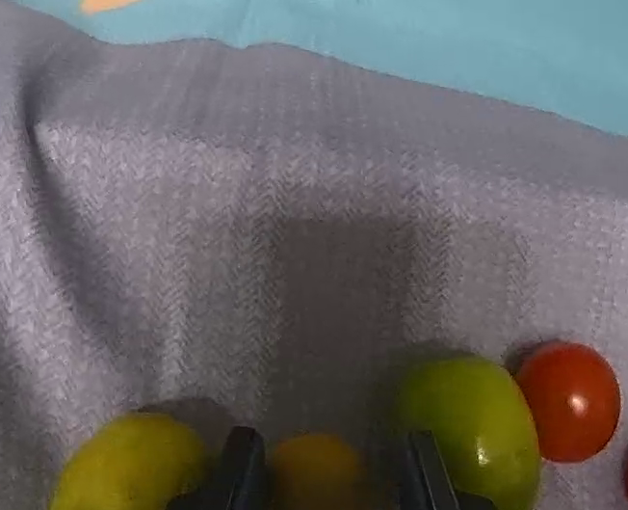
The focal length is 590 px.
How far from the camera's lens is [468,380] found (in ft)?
0.418

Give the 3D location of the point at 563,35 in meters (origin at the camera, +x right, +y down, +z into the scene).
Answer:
(0.118, -0.107, 0.254)

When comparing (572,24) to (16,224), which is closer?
(16,224)

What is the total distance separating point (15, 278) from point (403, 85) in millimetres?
131

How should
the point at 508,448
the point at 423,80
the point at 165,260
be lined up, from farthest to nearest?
the point at 423,80 > the point at 165,260 > the point at 508,448

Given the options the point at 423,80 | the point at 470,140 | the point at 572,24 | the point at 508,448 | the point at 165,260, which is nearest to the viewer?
the point at 508,448

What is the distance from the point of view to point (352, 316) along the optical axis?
14.9 centimetres

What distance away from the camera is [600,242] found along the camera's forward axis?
16.1cm

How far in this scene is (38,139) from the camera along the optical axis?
0.139 meters

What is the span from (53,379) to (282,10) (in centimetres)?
16.4

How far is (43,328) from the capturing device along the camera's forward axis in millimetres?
127

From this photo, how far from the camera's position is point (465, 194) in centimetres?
15.5

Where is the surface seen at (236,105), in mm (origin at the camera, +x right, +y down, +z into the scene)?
(-21, -41, 159)

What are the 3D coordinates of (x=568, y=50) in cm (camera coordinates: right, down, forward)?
(11.7, -9.7, 24.7)

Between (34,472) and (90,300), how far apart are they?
4.2cm

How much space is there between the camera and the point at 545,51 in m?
0.242

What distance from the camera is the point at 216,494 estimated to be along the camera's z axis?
9.3 centimetres

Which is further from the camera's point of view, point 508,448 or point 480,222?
point 480,222

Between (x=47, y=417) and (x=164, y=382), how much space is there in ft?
0.099

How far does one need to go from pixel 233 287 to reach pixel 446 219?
0.058 metres

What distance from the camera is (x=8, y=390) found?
11.7 cm

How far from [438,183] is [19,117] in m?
0.110

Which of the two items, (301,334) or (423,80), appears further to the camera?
(423,80)
